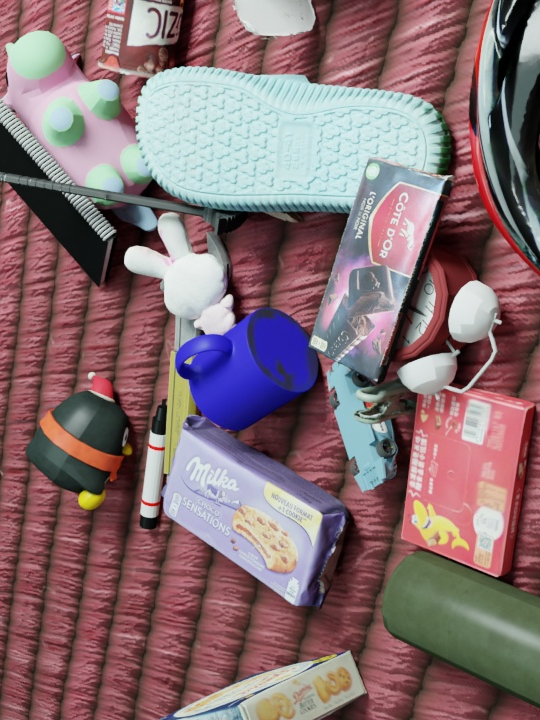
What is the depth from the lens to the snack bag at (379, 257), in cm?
67.0
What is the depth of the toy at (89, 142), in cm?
90.2
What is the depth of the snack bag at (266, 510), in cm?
83.4
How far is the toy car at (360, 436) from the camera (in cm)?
74.7
